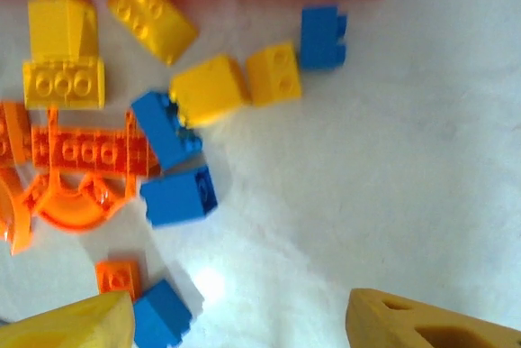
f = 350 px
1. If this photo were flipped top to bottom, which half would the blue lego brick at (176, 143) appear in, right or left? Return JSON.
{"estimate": "left"}
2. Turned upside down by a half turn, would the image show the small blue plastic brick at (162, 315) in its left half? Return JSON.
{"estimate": "no"}
